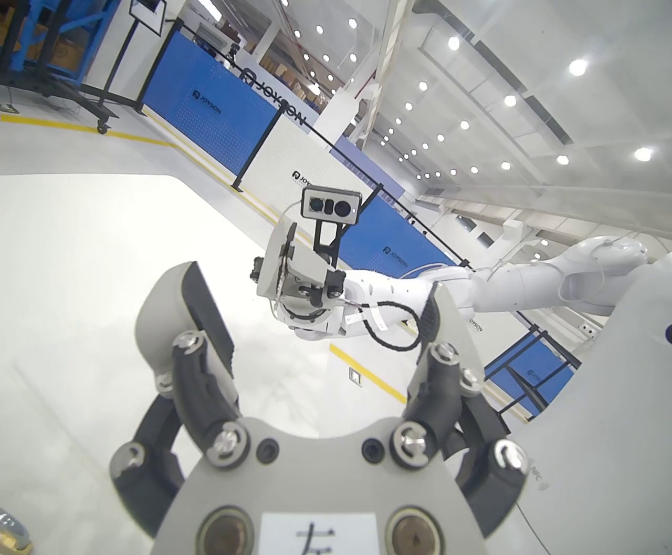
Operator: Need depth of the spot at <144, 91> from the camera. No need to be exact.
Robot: About 284 centimetres.
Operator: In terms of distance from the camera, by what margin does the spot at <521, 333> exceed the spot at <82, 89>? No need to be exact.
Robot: About 159 centimetres.
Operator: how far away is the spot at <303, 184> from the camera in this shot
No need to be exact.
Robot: About 310 centimetres.
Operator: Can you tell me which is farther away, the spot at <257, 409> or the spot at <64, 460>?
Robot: The spot at <257, 409>.
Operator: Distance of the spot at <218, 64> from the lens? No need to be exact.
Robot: About 266 centimetres.
